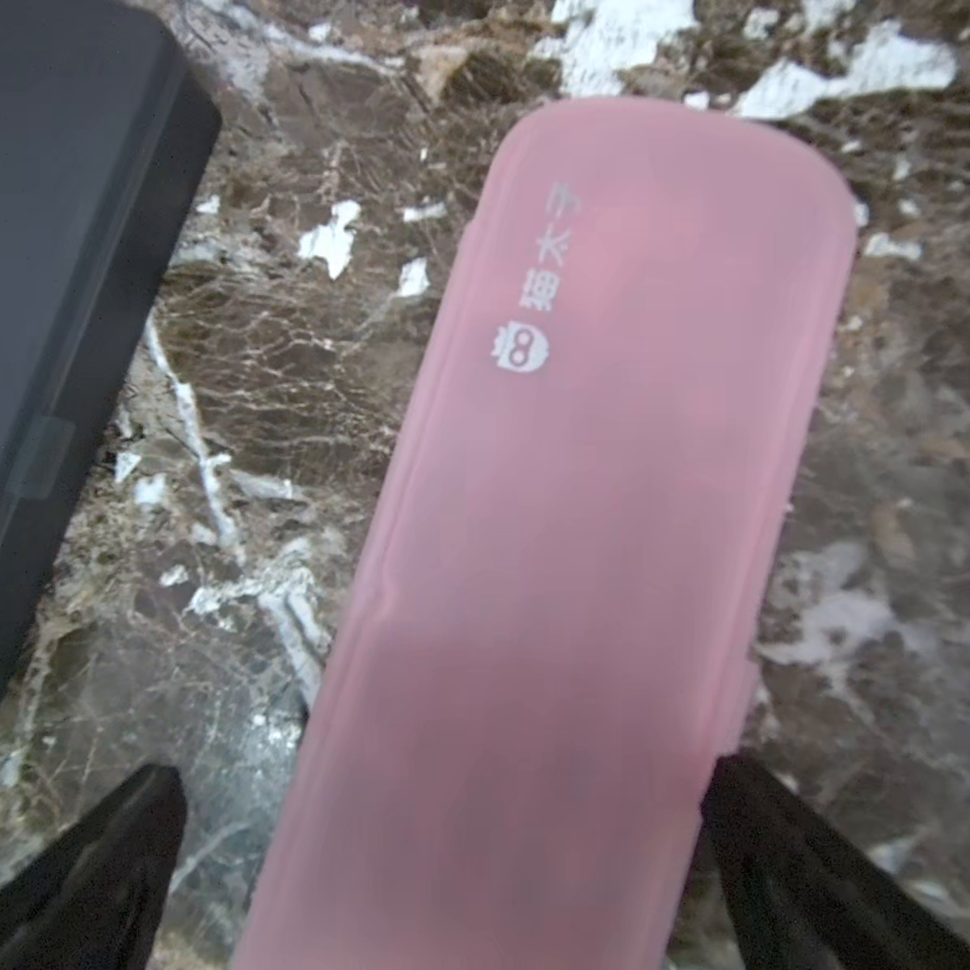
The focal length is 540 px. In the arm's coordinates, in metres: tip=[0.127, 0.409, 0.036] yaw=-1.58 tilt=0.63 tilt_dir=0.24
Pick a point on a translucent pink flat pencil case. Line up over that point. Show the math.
Translucent pink flat pencil case: at (588, 503)
Where the gripper would land: (467, 783)
Offset right in the picture ≈ 0.024 m
Offset up in the picture ≈ 0.048 m
Picture right, in the arm's axes = (cos(yaw), sin(yaw)) = (cos(-1.58), sin(-1.58)) = (-0.009, -1.000)
Picture up, in the arm's axes = (-sin(yaw), cos(yaw)) = (1.000, -0.009)
Move = offset right * picture right + offset up * picture up = 0.024 * (-0.009, -1.000) + 0.048 * (1.000, -0.009) = (0.048, -0.024) m
New position = tip + move = (0.127, 0.409) + (0.048, -0.024) = (0.175, 0.385) m
Length of the move = sqrt(0.048^2 + (-0.024)^2) = 0.054 m
Lined up before the move (within 0.02 m)? 0.054 >= 0.02, so no
